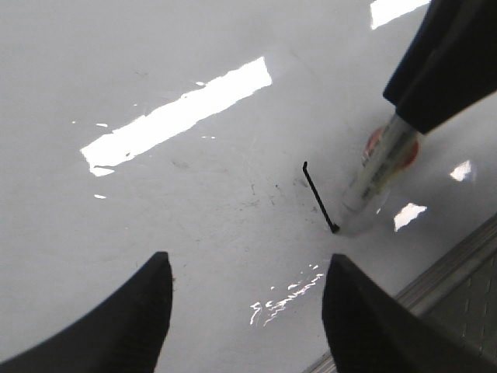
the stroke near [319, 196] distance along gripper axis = 14.1 cm
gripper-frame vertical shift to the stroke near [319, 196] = 3.6 cm down
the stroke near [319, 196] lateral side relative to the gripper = Right
